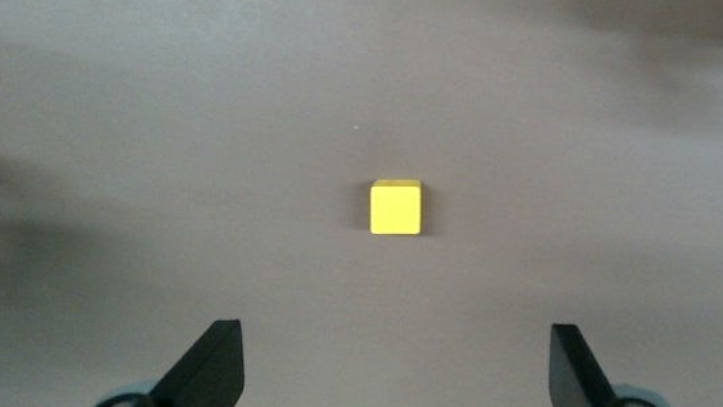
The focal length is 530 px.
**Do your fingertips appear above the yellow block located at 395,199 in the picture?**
No.

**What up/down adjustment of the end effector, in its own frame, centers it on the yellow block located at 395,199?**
0.036 m down.

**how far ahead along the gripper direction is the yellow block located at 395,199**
0.366 m forward.

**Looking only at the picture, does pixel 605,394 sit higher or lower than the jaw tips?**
Lower.

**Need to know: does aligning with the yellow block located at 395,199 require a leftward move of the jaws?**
yes

